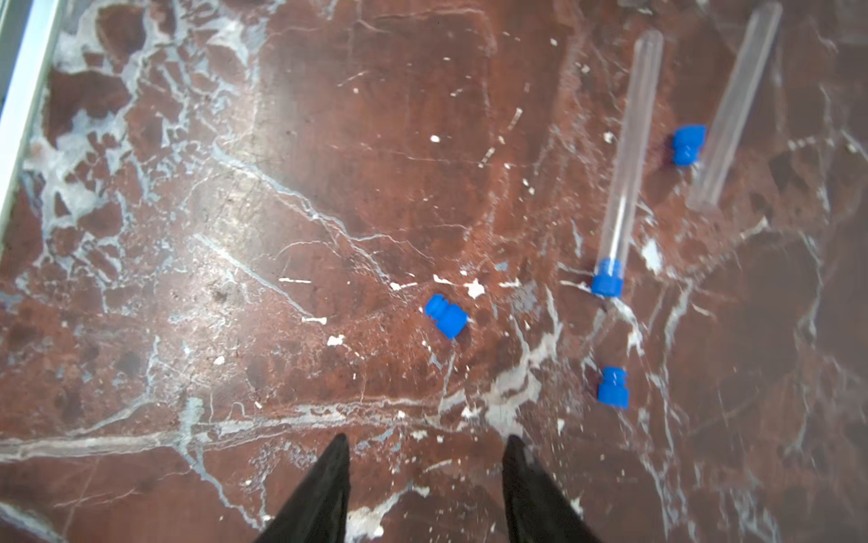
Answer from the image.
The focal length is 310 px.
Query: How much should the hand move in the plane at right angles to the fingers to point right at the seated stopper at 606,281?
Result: 10.6 cm right / 0.4 cm up.
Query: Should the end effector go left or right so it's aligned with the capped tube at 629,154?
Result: Right.
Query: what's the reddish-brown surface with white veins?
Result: a marble-look tabletop
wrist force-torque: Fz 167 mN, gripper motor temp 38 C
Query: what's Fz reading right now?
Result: 167 mN
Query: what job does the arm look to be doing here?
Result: It looks like it's putting stoppers into clear tubes.
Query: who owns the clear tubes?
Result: can't tell from the photo
